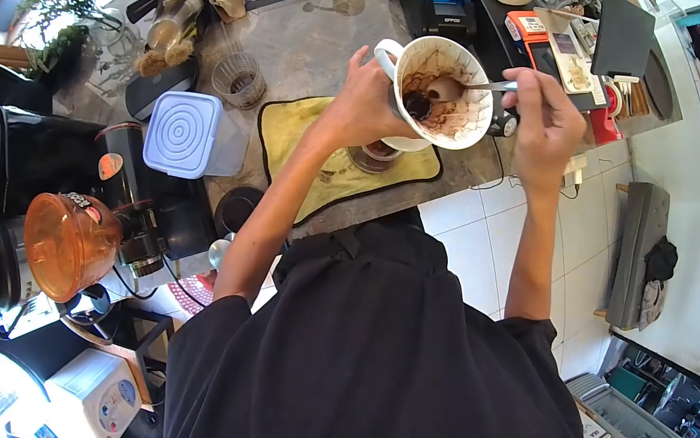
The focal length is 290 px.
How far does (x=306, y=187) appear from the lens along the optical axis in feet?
1.06

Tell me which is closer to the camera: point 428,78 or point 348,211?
point 428,78

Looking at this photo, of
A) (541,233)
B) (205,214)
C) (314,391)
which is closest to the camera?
(314,391)

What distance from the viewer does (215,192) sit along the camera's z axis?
0.51 metres

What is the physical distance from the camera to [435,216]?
1.45 m

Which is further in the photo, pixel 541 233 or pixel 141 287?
pixel 141 287

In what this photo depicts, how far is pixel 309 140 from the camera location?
29.2 cm

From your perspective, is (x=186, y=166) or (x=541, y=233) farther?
(x=186, y=166)

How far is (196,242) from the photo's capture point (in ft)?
1.60

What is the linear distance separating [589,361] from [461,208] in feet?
7.93

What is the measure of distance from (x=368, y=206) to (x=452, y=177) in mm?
180

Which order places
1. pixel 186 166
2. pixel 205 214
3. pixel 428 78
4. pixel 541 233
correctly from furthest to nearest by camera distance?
pixel 205 214 → pixel 186 166 → pixel 428 78 → pixel 541 233

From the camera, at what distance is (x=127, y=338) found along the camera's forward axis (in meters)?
1.29

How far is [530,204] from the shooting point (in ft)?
0.81

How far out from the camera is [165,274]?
19.69 inches

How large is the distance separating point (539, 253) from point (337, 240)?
0.29 metres

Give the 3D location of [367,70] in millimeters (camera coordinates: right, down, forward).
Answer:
(18, -158, 280)

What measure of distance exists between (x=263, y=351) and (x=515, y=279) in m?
0.31

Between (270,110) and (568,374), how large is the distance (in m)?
2.97

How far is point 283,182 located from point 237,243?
0.323 ft

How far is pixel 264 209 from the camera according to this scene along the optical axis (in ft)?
1.07

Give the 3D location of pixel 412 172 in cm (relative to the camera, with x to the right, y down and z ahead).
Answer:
(11.5, -8.5, 52.4)

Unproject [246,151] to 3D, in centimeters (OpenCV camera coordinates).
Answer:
(-19.0, -12.4, 50.1)
